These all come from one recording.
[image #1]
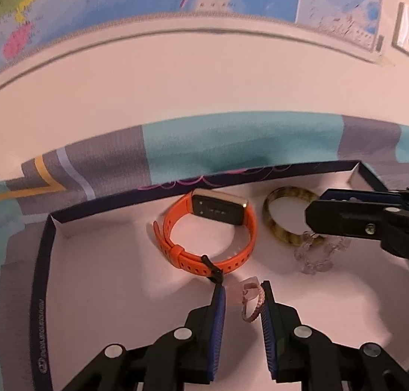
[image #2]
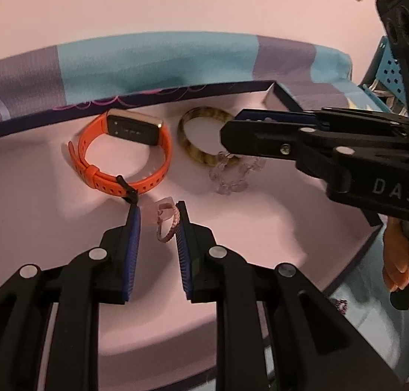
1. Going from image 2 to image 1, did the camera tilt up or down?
up
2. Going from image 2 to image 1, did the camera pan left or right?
left
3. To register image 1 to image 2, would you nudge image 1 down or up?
up
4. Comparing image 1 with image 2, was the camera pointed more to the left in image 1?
yes
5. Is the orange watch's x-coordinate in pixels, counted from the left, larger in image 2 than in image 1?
no
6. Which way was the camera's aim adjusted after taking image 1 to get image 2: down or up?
down
